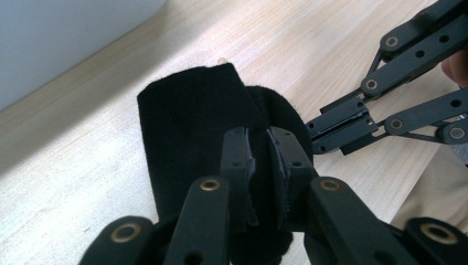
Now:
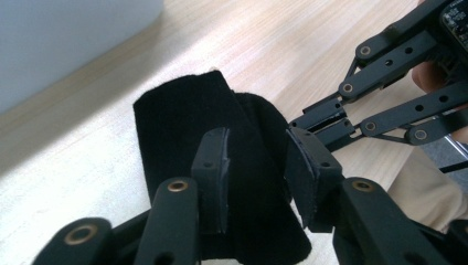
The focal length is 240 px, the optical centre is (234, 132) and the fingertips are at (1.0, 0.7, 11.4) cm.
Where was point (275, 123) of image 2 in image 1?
[288, 119]
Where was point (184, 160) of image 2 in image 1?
[193, 156]
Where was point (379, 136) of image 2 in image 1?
[406, 135]
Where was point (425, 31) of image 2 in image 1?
[463, 16]
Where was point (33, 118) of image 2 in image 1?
[35, 114]
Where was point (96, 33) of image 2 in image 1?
[97, 24]
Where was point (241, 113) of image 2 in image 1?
[253, 107]
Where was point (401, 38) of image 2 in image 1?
[434, 25]
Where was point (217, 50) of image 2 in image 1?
[226, 40]
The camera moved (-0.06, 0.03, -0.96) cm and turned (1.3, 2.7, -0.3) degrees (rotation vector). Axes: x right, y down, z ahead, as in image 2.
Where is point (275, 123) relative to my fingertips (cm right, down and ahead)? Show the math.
In image 1: (288, 119)
Lens distortion: small
Without the rotation = (288, 119) rotated by (-1.3, -2.7, 0.3) degrees = (276, 125)
Disparity in y = 125 - 123 = 2 px, too small to triangulate
Estimated depth: about 14.1 cm
Right of the camera = (x - centre x) * depth / focal length = (275 - 234) * 14.1 / 240 = 2.4 cm
Down from the camera = (y - centre y) * depth / focal length = (123 - 132) * 14.1 / 240 = -0.5 cm
From the fingertips = (right, down, depth) - fingertips = (2.4, -0.5, 14.1) - (1.0, 0.7, 11.4) = (1.4, -1.2, 2.7) cm
Between the fingers? no
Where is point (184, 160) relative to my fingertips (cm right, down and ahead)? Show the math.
In image 1: (193, 156)
Lens distortion: small
Without the rotation = (193, 156) rotated by (-1.3, -2.7, 0.3) degrees = (181, 162)
Disparity in x = 181 - 184 = -3 px, too small to triangulate
Estimated depth: about 12.3 cm
Right of the camera = (x - centre x) * depth / focal length = (184 - 234) * 12.3 / 240 = -2.6 cm
Down from the camera = (y - centre y) * depth / focal length = (160 - 132) * 12.3 / 240 = 1.4 cm
From the fingertips = (right, down, depth) - fingertips = (-2.6, 1.4, 12.3) - (1.0, 0.7, 11.4) = (-3.6, 0.7, 0.9) cm
Between the fingers? maybe
